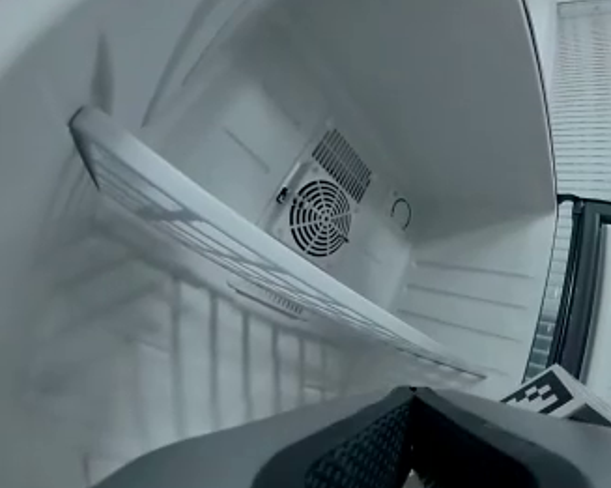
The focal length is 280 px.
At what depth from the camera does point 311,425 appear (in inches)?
3.11

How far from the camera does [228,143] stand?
25.0 cm

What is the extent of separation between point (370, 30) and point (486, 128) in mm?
147

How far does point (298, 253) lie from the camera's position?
292 mm

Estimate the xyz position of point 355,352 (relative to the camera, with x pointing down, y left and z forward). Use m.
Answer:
(0.148, -0.062, 0.367)

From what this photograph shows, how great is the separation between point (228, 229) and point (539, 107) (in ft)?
0.901

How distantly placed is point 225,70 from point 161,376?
0.260 metres

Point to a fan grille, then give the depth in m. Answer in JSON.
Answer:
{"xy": [318, 215], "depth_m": 0.299}

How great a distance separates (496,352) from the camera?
0.836ft

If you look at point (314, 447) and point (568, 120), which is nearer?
point (314, 447)

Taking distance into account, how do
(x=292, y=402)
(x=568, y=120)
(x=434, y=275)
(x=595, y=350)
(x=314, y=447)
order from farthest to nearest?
(x=568, y=120), (x=434, y=275), (x=292, y=402), (x=595, y=350), (x=314, y=447)

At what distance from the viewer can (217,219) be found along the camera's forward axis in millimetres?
81

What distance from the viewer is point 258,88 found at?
0.257 metres

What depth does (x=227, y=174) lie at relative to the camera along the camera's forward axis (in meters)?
0.253

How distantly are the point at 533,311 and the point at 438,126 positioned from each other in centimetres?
24.0

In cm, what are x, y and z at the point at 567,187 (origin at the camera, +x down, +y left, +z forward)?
(-11.1, -46.5, 36.2)

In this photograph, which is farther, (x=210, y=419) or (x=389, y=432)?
(x=210, y=419)

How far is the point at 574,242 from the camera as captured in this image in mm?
236
